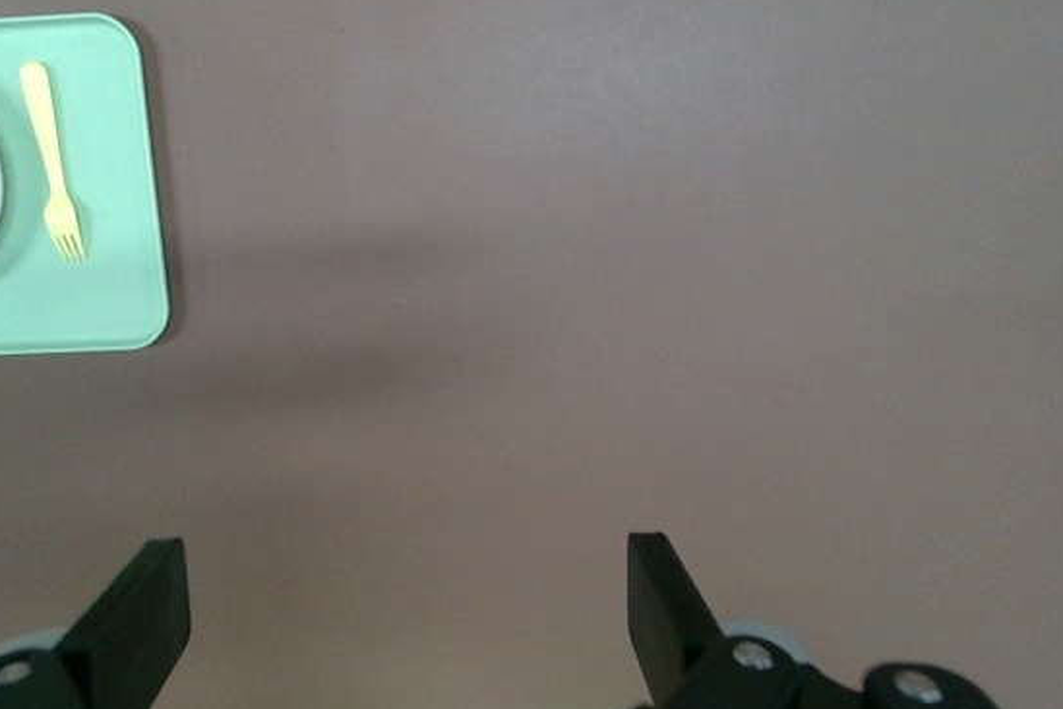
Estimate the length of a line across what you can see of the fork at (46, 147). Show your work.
Real size ≈ 15.8 cm
Edge pixels: (28, 62), (70, 261)
Size in pixels = sqrt((70 - 28)^2 + (261 - 62)^2) = 203 px
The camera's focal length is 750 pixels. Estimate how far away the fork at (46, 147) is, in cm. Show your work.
Depth = focal length * real size / size in pixels = 750 * 15.8 / 203 = 58.4 cm
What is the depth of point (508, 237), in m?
0.60
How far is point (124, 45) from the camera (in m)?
0.58
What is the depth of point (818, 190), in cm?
58.3
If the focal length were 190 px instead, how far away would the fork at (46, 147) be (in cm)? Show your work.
Depth = focal length * real size / size in pixels = 190 * 15.8 / 203 = 14.8 cm
